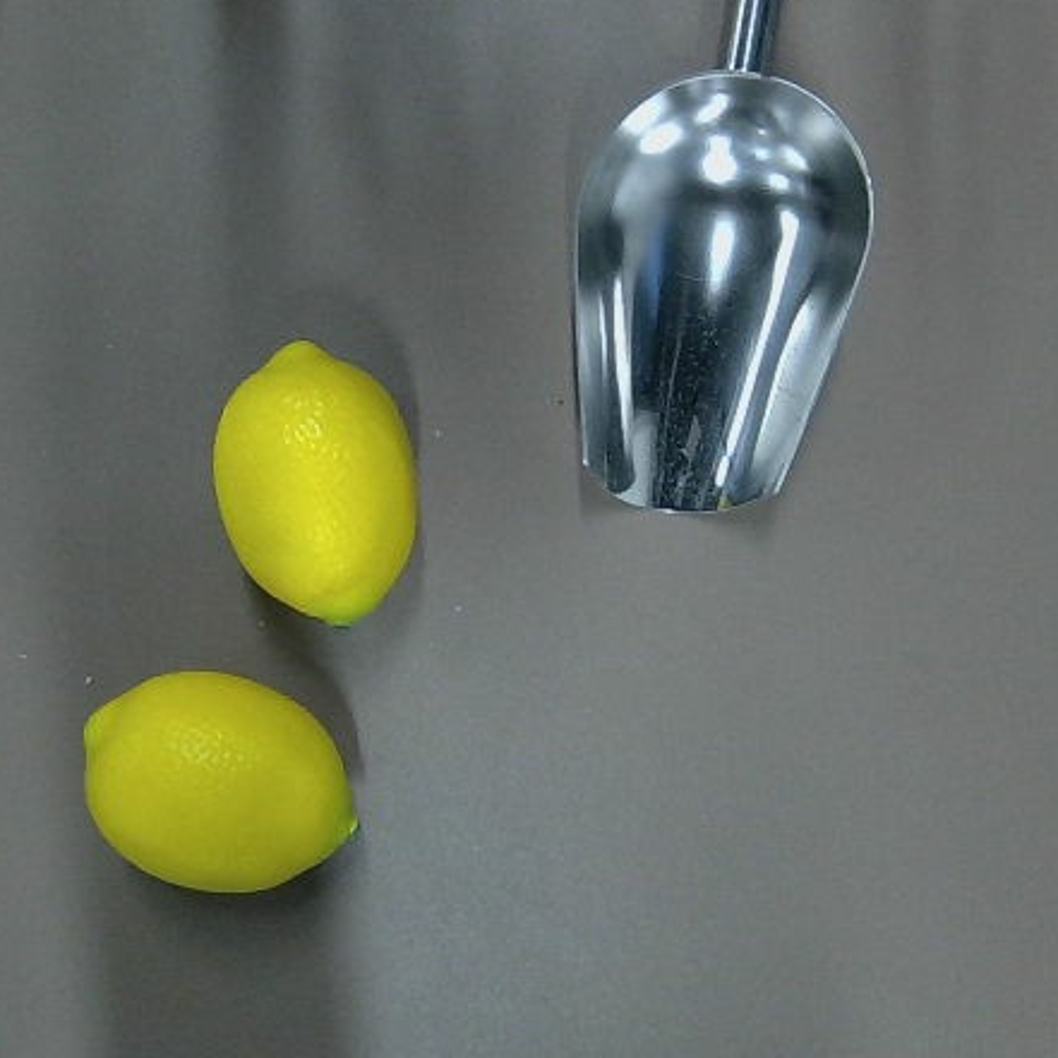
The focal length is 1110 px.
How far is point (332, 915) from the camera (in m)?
0.402
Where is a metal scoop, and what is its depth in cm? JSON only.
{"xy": [728, 205], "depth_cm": 36.4}
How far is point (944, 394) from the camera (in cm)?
40.4
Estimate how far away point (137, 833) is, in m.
0.345
